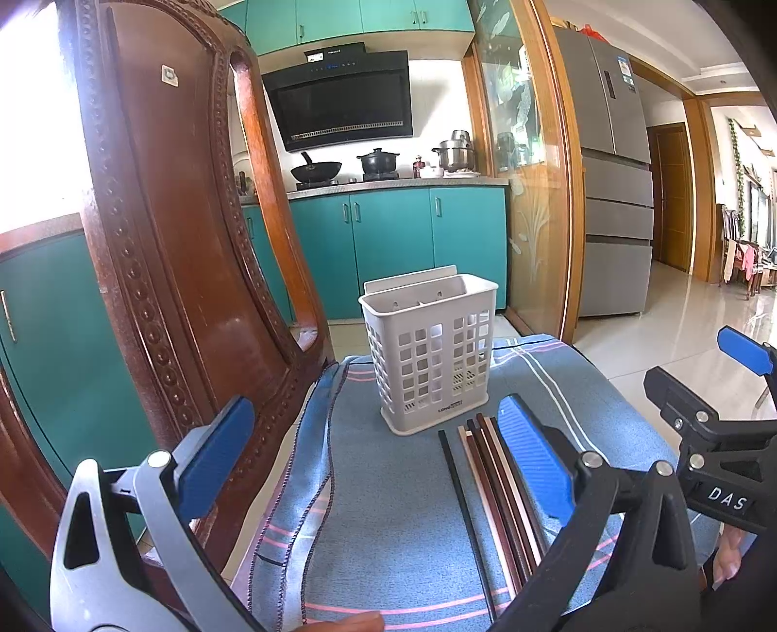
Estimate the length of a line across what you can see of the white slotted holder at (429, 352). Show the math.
Actual span ≈ 17.8 cm
Edges: (423, 272), (453, 416)
Span in pixels = √((453 - 423)² + (416 - 272)²) = 147 px
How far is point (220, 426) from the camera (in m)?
0.084
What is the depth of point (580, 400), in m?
0.301
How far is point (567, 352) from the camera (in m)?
0.398
